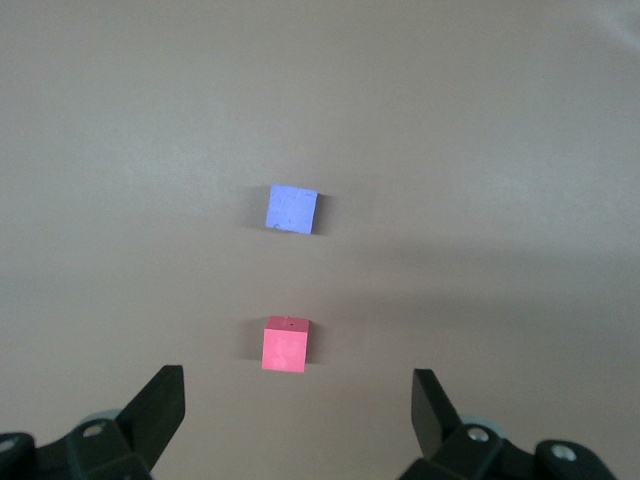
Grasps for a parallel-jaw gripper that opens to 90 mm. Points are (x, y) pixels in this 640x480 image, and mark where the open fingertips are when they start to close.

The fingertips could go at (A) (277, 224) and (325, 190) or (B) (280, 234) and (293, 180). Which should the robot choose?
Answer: B

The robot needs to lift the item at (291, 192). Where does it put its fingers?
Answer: [[264, 203], [321, 214]]

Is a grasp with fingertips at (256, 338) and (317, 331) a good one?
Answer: Yes

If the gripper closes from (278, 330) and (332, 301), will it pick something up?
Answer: No

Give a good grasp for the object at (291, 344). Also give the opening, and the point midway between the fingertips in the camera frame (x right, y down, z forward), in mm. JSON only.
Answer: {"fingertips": [[259, 340], [313, 344]], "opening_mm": 79, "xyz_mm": [-54, 144, 566]}

